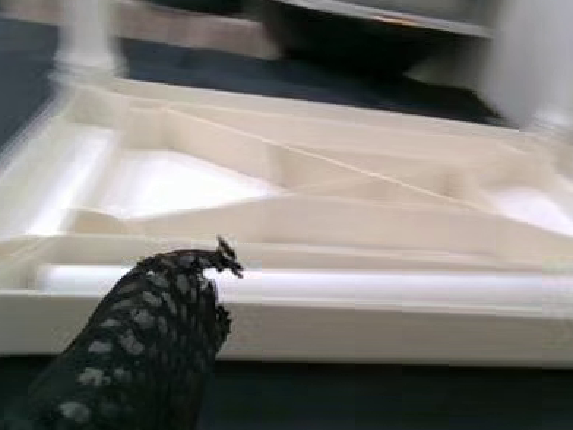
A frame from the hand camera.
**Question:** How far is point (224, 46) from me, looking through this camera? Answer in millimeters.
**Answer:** 1155 mm.

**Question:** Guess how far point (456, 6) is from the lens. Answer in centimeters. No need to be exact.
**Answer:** 82 cm.

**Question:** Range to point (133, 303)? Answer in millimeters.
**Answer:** 79 mm.

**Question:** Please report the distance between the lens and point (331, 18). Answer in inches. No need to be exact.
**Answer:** 33 in.

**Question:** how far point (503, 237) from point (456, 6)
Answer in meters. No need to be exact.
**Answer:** 0.56 m.

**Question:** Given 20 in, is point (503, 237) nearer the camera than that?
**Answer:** Yep.

